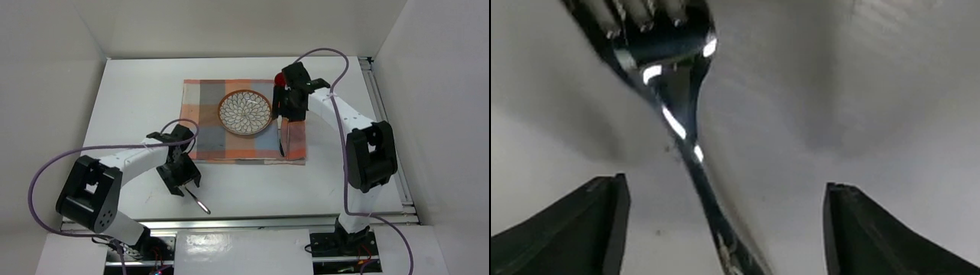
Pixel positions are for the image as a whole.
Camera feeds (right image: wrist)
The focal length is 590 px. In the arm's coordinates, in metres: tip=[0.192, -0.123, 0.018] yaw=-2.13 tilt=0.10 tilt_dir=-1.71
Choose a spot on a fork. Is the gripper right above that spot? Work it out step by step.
Fork: at (663, 86)
Where the gripper would land: (719, 159)
Offset right in the image ≈ -0.012 m
Offset up in the image ≈ 0.032 m
Image right, in the arm's axes = (cos(yaw), sin(yaw)) = (cos(-2.13), sin(-2.13)) = (-0.531, -0.848)
Image up, in the arm's axes = (-sin(yaw), cos(yaw)) = (0.848, -0.531)
Move = offset right * image right + offset up * image up = -0.012 * (-0.531, -0.848) + 0.032 * (0.848, -0.531) = (0.034, -0.007) m
New position = tip + move = (0.192, -0.123) + (0.034, -0.007) = (0.226, -0.130) m
Length of the move = sqrt(0.034^2 + (-0.007)^2) = 0.035 m
Lined up (within 0.02 m)? 0.035 >= 0.02, so no
